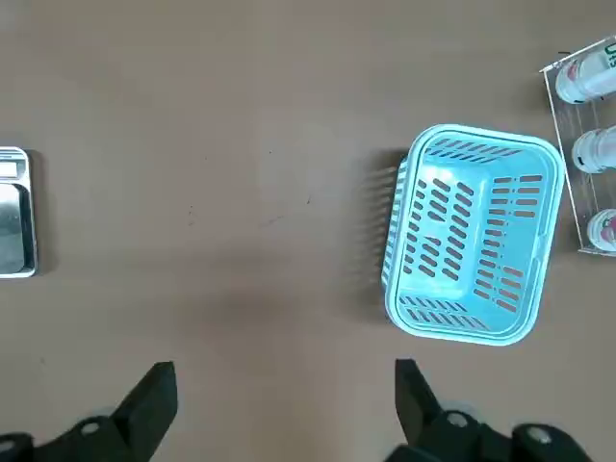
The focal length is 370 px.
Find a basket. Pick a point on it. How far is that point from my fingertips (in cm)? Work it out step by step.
Where the fingertips would meet: at (288, 363), depth ≈ 15.6 cm
Basket: at (477, 194), depth ≈ 61.3 cm
Forward = object depth - fingertip depth = 61.3 - 15.6 = 45.7 cm
Right of the fingertips ≈ 28.7 cm
Down from the fingertips ≈ -11.7 cm
Total distance = √(forward² + right² + down²) = √(45.7² + 28.7² + (-11.7)²) = 55.2 cm
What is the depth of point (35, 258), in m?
0.60
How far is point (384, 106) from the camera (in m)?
0.61
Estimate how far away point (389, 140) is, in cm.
61.1
